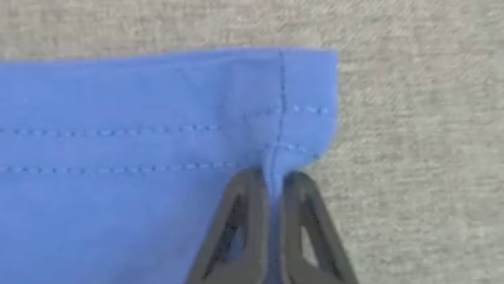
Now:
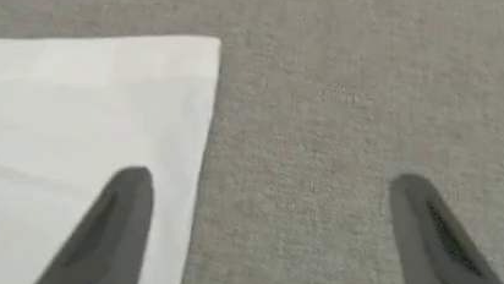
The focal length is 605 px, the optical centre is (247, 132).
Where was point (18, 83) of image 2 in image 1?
out of view
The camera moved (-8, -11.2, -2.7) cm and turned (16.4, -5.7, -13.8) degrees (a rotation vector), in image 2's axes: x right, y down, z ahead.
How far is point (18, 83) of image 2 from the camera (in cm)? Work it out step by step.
Same point in image 1: out of view, so can't triangulate
Depth by eye ≈ 20.9 cm
